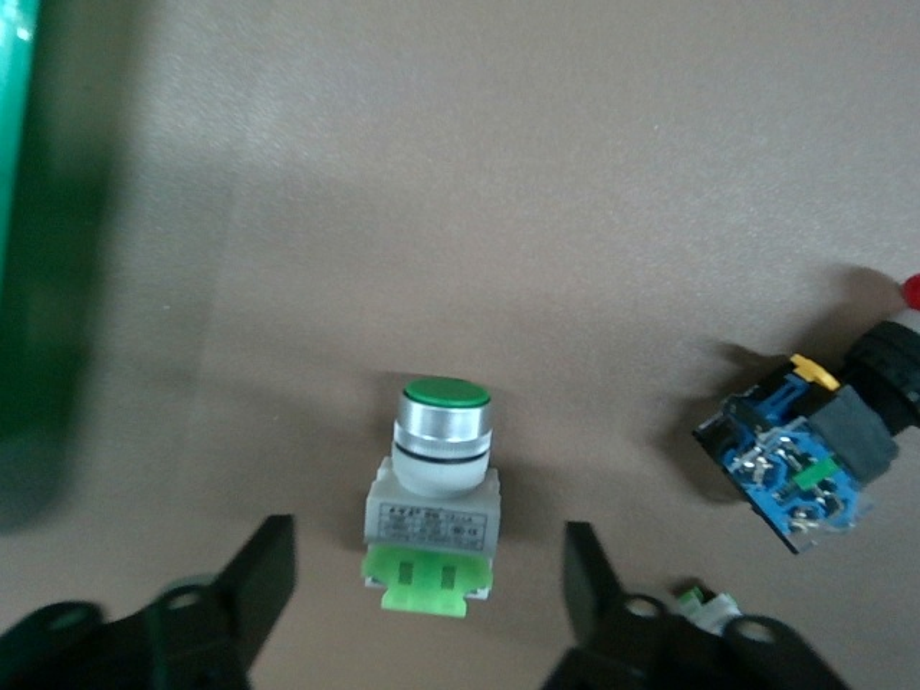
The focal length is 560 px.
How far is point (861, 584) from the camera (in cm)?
18.2
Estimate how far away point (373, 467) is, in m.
0.18
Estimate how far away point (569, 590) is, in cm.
14.6
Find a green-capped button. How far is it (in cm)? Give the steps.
Location: (429, 391)
Edges: (404, 393), (488, 393)
Apparent size = 488 - 404 = 84 px
Real size ≈ 2.4 cm
Depth = focal length × real size / apparent size = 560 × 2.4 / 84 = 16.0 cm
